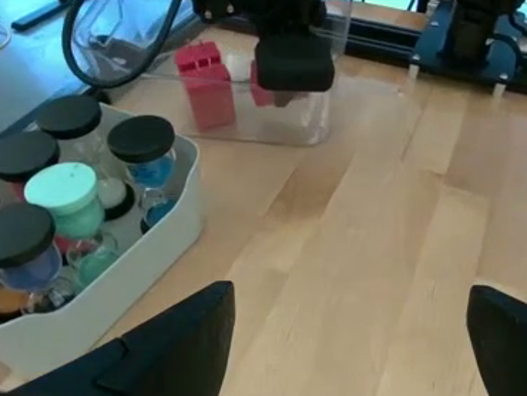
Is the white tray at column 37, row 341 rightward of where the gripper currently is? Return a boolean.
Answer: False
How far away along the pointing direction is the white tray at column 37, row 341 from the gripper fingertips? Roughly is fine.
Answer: 14 centimetres from the fingertips.
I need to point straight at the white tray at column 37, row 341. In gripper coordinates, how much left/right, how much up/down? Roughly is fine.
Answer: The gripper should go 17 centimetres to the left and 11 centimetres down.
